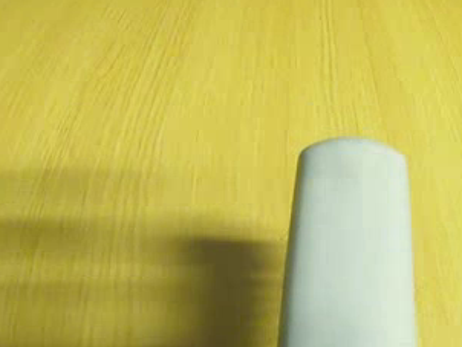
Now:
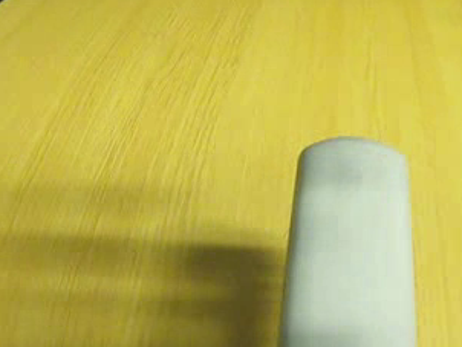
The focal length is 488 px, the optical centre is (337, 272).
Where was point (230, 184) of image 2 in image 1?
[182, 186]
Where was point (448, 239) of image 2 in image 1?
[415, 240]
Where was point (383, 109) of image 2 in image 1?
[339, 102]
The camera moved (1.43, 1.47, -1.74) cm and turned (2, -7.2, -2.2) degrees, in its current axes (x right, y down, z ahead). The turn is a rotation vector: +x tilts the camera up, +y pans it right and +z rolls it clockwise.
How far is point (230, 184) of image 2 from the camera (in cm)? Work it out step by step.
Match in image 1: (182, 186)
Lens distortion: too large to triangulate
Estimated depth ≈ 31.1 cm
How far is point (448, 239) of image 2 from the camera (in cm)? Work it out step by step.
Match in image 1: (415, 240)
Lens distortion: too large to triangulate
Estimated depth ≈ 31.4 cm
